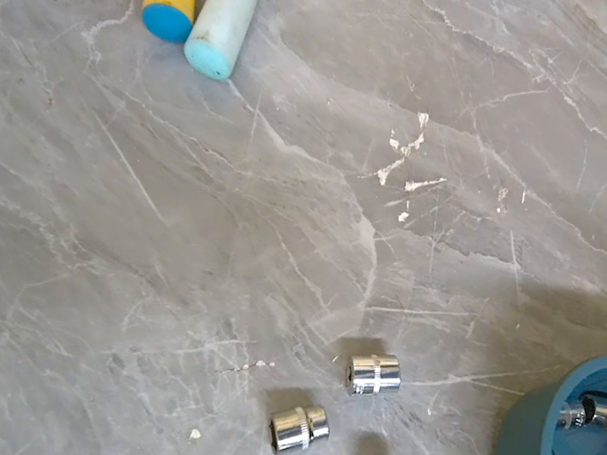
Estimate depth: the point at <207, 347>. 238 millimeters
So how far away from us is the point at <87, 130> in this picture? 270 millimeters
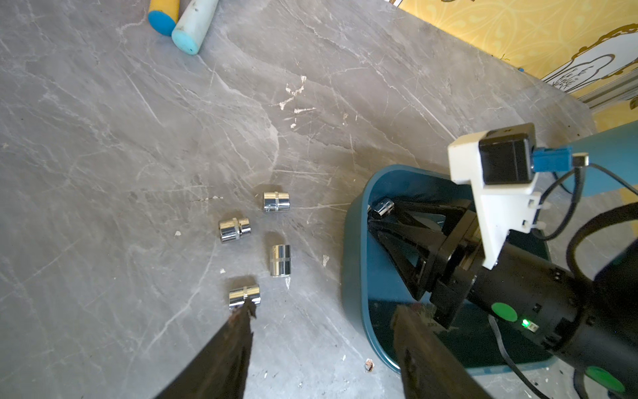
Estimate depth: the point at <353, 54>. 329 millimeters
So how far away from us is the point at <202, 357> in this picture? 66 millimeters
